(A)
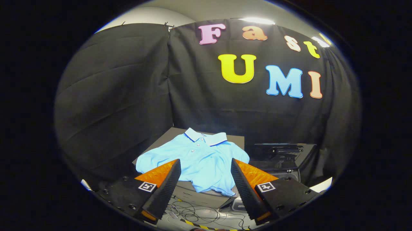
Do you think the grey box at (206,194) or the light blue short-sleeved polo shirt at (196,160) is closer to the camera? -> the grey box
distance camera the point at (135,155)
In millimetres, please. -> 718 millimeters
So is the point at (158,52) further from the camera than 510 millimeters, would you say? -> yep
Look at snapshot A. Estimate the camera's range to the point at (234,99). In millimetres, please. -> 886 millimeters
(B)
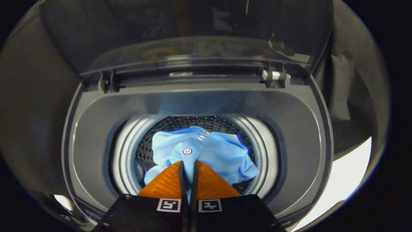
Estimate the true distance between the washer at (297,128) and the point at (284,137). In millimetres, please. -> 30 millimeters
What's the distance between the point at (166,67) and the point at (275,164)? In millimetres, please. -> 219 millimeters
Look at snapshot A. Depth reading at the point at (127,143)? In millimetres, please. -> 651 millimeters
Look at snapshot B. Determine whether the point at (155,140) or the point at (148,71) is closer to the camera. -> the point at (148,71)
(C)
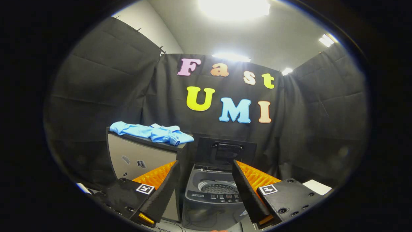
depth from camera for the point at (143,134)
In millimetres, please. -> 371 millimeters
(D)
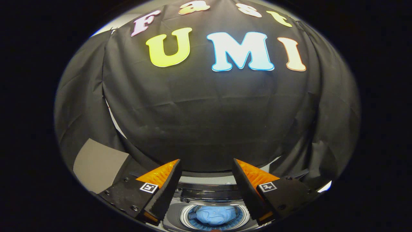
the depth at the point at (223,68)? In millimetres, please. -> 511 millimeters
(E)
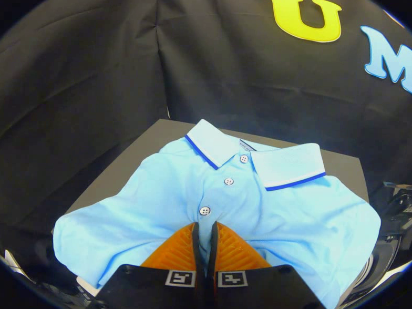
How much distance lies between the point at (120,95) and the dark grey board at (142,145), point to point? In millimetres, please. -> 426 millimeters
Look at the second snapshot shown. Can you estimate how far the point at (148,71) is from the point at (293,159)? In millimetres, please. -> 232 millimeters
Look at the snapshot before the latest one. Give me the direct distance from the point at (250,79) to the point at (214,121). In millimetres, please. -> 380 millimeters
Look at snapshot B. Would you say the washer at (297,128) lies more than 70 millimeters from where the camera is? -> yep
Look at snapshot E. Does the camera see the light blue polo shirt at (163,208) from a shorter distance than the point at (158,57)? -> yep
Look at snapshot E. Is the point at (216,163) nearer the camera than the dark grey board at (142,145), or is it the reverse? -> the point at (216,163)
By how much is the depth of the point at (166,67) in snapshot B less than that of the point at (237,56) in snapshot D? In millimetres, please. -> 301 millimeters
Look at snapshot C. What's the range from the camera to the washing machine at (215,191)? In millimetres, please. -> 444 millimeters
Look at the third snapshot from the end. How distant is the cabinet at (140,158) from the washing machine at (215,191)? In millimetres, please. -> 423 millimeters
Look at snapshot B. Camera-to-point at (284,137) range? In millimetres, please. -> 176 millimeters
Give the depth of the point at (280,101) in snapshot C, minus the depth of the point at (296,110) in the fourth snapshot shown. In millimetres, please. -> 526 millimeters
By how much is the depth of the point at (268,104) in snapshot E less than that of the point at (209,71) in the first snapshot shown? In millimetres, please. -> 142 millimeters
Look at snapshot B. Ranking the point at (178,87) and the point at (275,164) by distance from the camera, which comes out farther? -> the point at (275,164)
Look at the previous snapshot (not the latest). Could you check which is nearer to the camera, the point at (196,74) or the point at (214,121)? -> the point at (196,74)
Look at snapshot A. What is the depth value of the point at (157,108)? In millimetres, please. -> 835 millimeters
